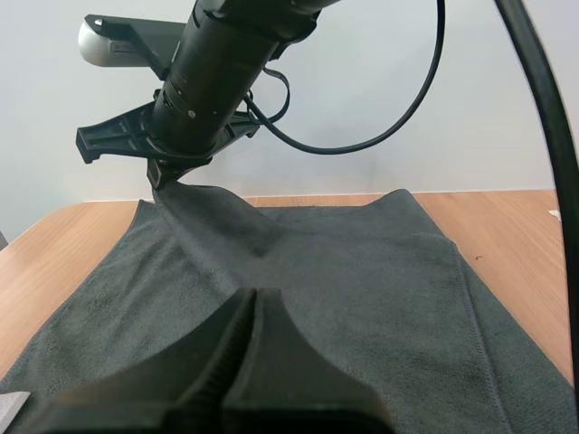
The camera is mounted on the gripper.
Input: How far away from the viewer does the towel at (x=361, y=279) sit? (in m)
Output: 0.334 m.
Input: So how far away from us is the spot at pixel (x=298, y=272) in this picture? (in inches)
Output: 13.7 in.
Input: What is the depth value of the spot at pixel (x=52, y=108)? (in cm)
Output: 44.3 cm.
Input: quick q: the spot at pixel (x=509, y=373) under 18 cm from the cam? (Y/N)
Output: N.
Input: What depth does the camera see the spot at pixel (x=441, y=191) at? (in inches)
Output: 19.3 in.
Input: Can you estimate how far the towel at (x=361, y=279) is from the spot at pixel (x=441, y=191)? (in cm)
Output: 22.9 cm.
